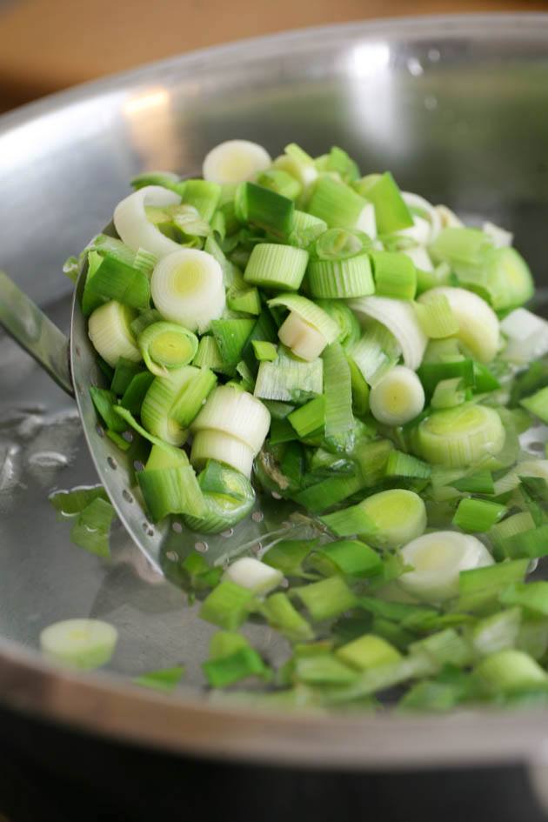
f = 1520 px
### Give me the longest visible dimension of the chopped leek at (79, 643). (in cm) No need to be exact. Answer in JSON.
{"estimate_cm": 2}

### how long is the leek piece in water at (337, 393) actually, not in the image
(in cm) No need to be exact. Answer in JSON.
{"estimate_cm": 3}

### Before I pick it up, is the leek slice at (440, 564) wider than 5.5 centimeters? Answer in JSON.
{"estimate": false}

### If you stretched a string from the chopped leek at (79, 643) straight to the leek slice at (440, 564), how long would it be? (in cm) No need to be exact. Answer in JSON.
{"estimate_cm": 11}

